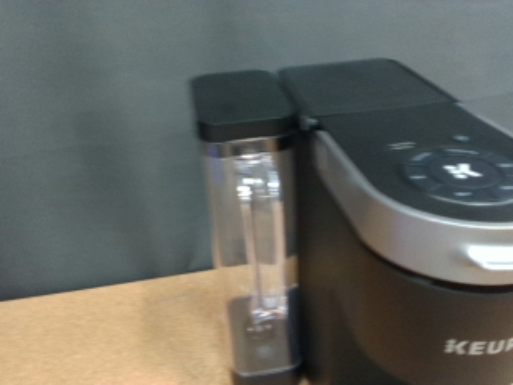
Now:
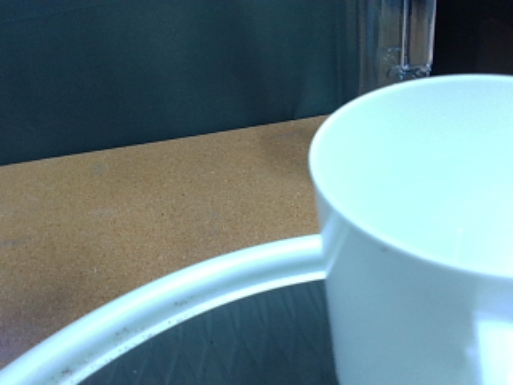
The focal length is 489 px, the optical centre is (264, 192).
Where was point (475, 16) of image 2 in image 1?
[325, 280]
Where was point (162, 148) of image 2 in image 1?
[34, 310]
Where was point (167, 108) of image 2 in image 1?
[44, 263]
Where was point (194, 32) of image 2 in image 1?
[73, 191]
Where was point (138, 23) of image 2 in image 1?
[8, 182]
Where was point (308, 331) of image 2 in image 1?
out of view
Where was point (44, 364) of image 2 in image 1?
out of view
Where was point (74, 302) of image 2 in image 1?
out of view
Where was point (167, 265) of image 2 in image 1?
out of view
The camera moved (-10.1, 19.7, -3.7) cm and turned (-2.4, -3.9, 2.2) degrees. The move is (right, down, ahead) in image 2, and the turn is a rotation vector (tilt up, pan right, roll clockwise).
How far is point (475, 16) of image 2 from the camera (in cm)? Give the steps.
Same point in image 1: (325, 280)
Lens distortion: small
With the camera's turn undone = (325, 280) rotated by (2.4, 3.9, -2.2) degrees = (362, 257)
Parallax in y = 257 - 16 = 241 px
Pixels from centre = 257 - 192 = 65 px
Depth = (focal length * move down - pixels from centre * move ahead) / parallax = (489 * 19.7 - 65 * (-3.7)) / 241 = (9633.3 - (-240.5)) / 241 = 9873.8 / 241 = 41.0 cm
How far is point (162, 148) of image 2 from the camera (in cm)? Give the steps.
Same point in image 1: (34, 310)
Lens distortion: small
With the camera's turn undone = (34, 310) rotated by (2.4, 3.9, -2.2) degrees = (79, 293)
Parallax in y = 293 - 148 = 145 px
Pixels from centre = 293 - 192 = 101 px
Depth = (focal length * move down - pixels from centre * move ahead) / parallax = (489 * 19.7 - 101 * (-3.7)) / 145 = (9633.3 - (-373.7)) / 145 = 10007 / 145 = 69.0 cm
